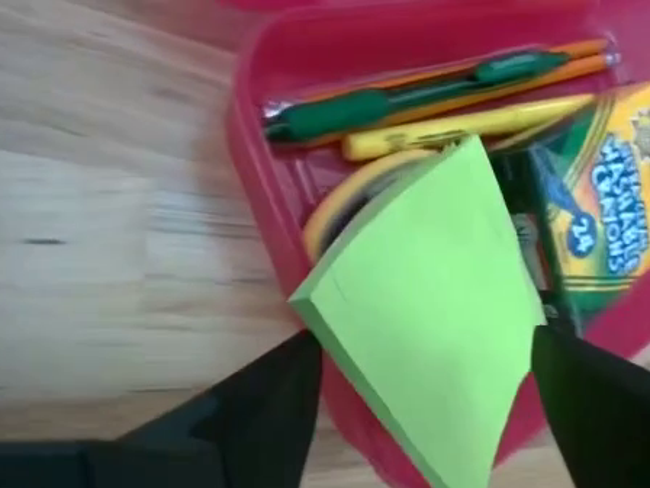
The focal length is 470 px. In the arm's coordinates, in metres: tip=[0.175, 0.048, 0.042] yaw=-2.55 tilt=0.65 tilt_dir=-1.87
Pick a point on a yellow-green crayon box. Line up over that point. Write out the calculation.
Yellow-green crayon box: at (591, 175)
Going straight down, the gripper lands at: (410, 345)
Error right in the image: about 0.085 m
Error up in the image: about 0.054 m
Image right, in the arm's axes = (cos(yaw), sin(yaw)) = (cos(-2.55), sin(-2.55)) = (-0.830, -0.558)
Image up, in the arm's axes = (-sin(yaw), cos(yaw)) = (0.558, -0.830)
Move = error right * image right + error up * image up = 0.085 * (-0.830, -0.558) + 0.054 * (0.558, -0.830) = (-0.040, -0.092) m
Target = tip + move = (0.175, 0.048) + (-0.040, -0.092) = (0.135, -0.044) m
Length of the move = sqrt((-0.040)^2 + (-0.092)^2) = 0.100 m
Already lined up (within 0.02 m)? 0.100 >= 0.02, so no
